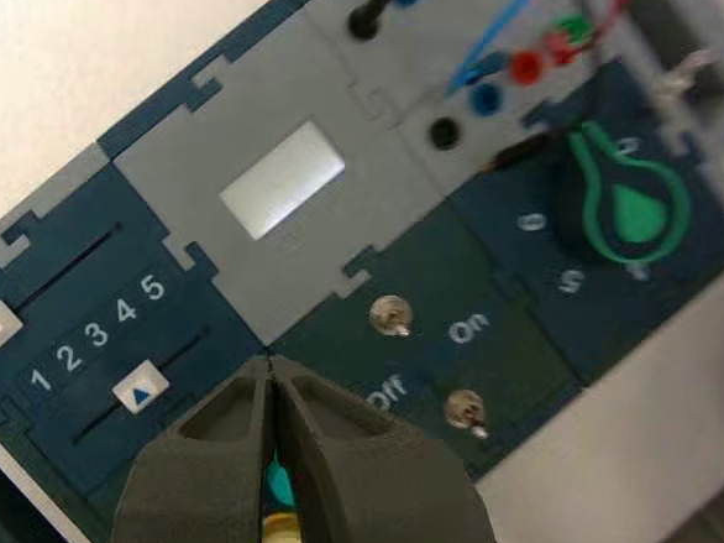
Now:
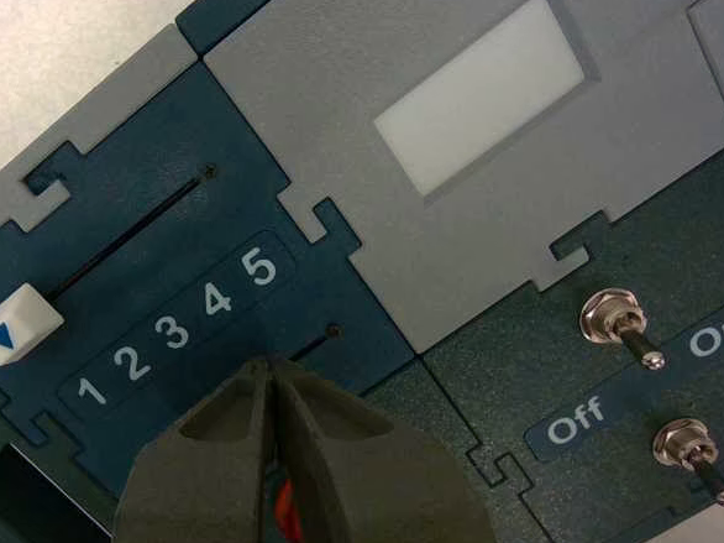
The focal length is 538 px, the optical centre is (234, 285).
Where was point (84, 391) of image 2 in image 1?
[35, 380]
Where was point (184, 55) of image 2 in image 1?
[102, 159]
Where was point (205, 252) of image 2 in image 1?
[117, 279]
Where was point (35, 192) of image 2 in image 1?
[8, 242]
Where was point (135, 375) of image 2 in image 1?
[71, 367]
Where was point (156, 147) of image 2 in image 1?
[85, 213]
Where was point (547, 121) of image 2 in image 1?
[326, 192]
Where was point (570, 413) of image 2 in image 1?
[379, 389]
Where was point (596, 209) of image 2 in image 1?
[366, 244]
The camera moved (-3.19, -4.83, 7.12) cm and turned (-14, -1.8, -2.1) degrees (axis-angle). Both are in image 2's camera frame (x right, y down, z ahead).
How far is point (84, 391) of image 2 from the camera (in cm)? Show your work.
In image 1: (35, 380)
Lens distortion: small
With the camera's turn undone = (35, 380) rotated by (14, 1.8, 2.1) degrees = (55, 240)
Disparity in y = 240 - 391 = -151 px
Pixels from centre = 240 - 285 = -45 px
Depth = (focal length × move down - pixels from centre × move ahead) / disparity = (538 × (-4.83) - (-45) × 7.12) / (-151) = (-2598.54 - (-320.4)) / (-151) = -2278.14 / (-151) = 15.1 cm
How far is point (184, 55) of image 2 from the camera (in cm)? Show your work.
In image 1: (102, 159)
Lens distortion: small
With the camera's turn undone = (102, 159) rotated by (14, 1.8, 2.1) degrees = (116, 5)
Disparity in x = 116 - 184 = -68 px
Pixels from centre = 116 - 234 = -118 px
Depth = (focal length × move right - pixels from centre × move ahead) / disparity = (538 × (-3.19) - (-118) × 7.12) / (-68) = (-1716.22 - (-840.16)) / (-68) = -876.06 / (-68) = 12.9 cm
